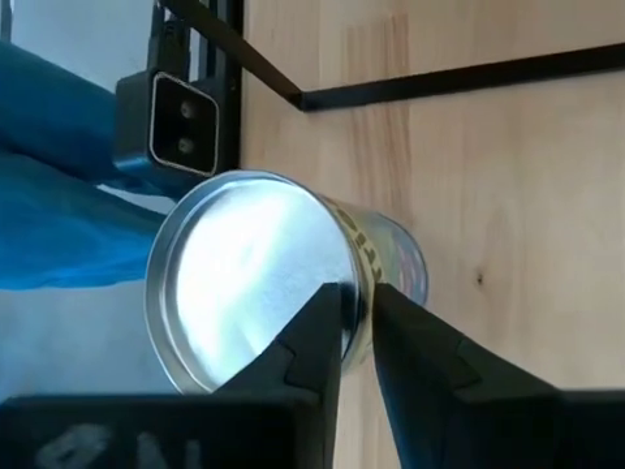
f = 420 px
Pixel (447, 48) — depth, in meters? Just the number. 0.18
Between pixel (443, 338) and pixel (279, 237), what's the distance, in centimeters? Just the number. 6
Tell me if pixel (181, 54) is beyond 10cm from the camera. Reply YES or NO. YES
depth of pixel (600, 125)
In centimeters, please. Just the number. 16
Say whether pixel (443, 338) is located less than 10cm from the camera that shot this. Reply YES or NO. YES
